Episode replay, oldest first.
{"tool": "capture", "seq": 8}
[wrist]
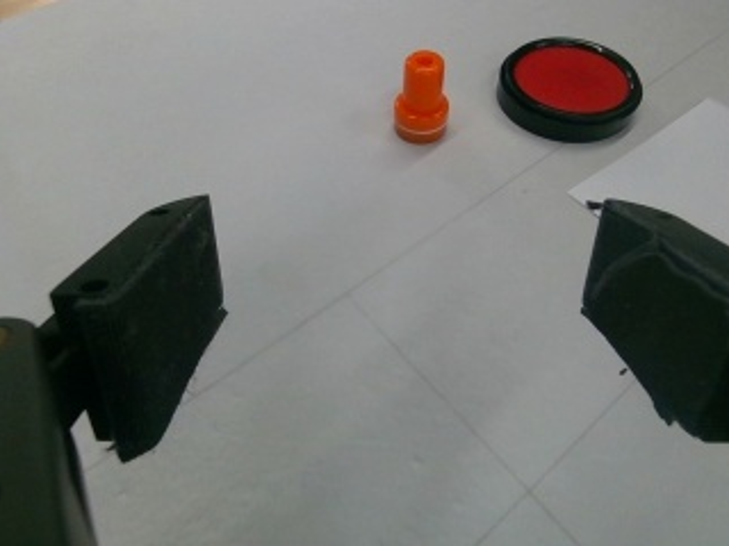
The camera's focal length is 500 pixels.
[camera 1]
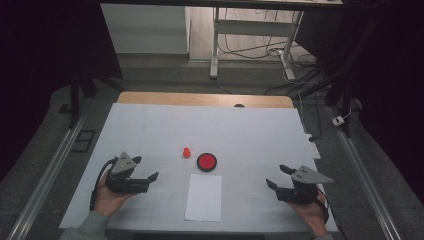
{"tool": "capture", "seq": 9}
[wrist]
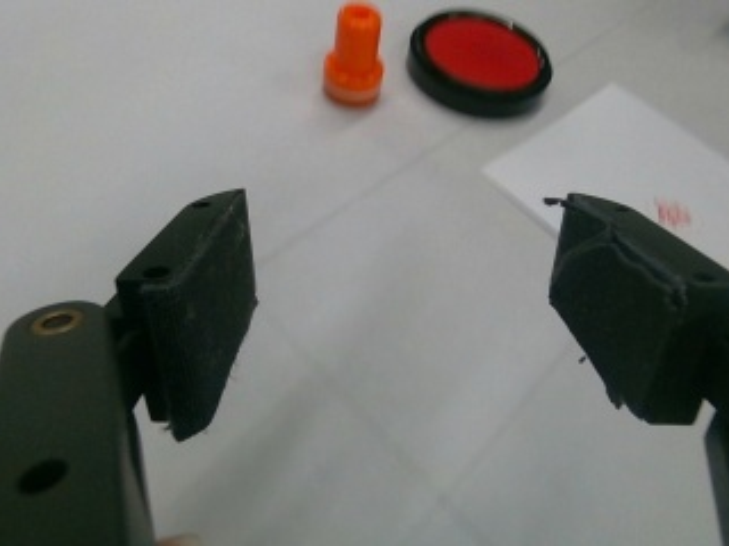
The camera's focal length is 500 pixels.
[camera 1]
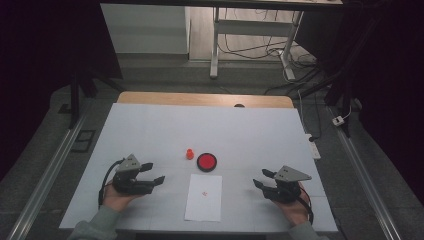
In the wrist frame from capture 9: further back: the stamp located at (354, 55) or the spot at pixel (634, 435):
stamp located at (354, 55)
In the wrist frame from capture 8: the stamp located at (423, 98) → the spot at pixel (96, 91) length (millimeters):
174
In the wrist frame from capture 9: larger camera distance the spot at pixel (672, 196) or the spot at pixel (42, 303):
spot at pixel (672, 196)
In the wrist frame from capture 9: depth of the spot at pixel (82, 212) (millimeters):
168
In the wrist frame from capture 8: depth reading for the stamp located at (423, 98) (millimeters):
221
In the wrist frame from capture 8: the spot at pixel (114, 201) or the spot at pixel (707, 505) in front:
spot at pixel (707, 505)
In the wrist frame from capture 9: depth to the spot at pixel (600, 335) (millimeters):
95
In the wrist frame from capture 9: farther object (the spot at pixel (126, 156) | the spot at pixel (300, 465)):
spot at pixel (126, 156)
